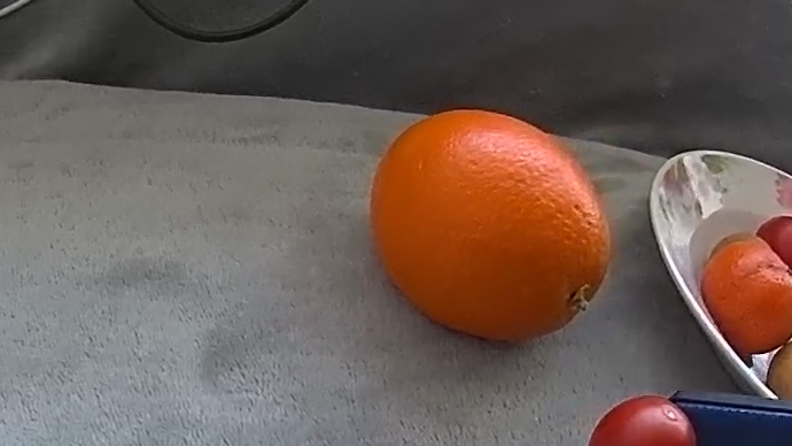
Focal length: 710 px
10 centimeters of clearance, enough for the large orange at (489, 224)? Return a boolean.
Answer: true
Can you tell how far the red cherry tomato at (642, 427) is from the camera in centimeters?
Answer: 13.5
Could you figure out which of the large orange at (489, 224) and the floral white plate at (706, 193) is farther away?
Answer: floral white plate
